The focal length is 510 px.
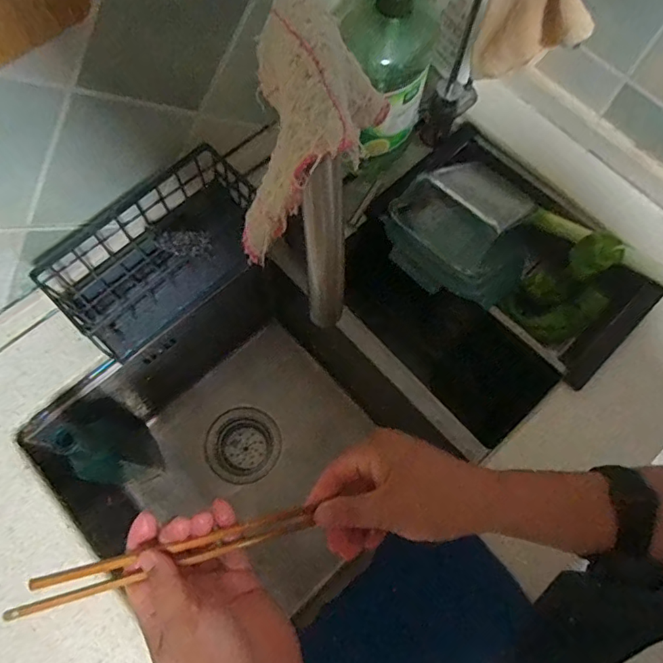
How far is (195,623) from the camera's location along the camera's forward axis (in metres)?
0.330

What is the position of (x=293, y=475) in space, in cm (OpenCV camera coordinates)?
(-5.6, 21.1, 75.3)

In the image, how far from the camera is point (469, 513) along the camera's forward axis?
377 millimetres

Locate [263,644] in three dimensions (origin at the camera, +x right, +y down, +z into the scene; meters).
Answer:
(-0.046, 0.212, 0.349)

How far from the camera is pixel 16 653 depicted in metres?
0.488

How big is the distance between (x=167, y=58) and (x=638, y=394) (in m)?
0.618

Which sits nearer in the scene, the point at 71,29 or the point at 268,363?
the point at 71,29

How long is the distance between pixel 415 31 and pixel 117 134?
1.047 ft

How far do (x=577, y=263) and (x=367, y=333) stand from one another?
0.928 ft

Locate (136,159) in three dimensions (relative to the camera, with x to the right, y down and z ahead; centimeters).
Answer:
(-21.0, -18.5, 55.3)

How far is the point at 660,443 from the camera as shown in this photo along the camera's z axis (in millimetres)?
563

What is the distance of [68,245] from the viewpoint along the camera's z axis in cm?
55.2

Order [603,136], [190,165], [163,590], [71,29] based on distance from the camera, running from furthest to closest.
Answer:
[603,136] > [190,165] > [71,29] > [163,590]

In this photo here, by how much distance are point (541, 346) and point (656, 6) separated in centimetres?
38.5

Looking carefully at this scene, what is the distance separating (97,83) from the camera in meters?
0.449

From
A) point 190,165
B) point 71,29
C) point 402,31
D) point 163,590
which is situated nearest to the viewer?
point 163,590

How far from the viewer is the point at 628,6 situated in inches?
22.59

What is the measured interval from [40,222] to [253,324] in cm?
33.7

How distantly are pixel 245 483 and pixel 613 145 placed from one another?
68.1cm

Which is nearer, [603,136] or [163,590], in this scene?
[163,590]

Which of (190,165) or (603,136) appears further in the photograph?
(603,136)

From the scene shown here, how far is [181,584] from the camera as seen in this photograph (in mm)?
355

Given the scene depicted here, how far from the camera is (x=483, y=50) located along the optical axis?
0.543 m
